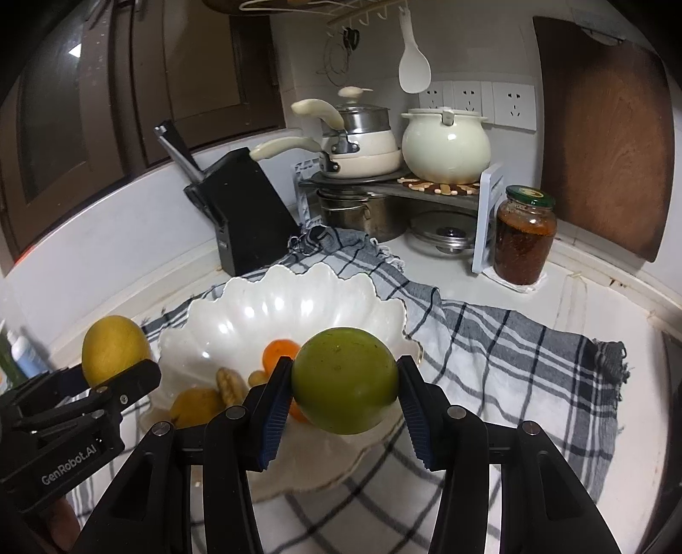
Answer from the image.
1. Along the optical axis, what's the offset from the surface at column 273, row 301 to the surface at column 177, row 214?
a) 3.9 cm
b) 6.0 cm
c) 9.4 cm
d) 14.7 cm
c) 9.4 cm
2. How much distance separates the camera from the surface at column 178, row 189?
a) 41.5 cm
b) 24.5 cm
a) 41.5 cm
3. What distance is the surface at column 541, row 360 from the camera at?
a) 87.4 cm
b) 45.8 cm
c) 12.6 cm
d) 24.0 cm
d) 24.0 cm
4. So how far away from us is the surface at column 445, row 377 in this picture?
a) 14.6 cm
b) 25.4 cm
b) 25.4 cm
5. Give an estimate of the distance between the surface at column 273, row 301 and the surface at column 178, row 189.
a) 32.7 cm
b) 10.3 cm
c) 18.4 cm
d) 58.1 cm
a) 32.7 cm
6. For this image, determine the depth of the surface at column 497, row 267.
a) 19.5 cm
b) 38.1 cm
b) 38.1 cm
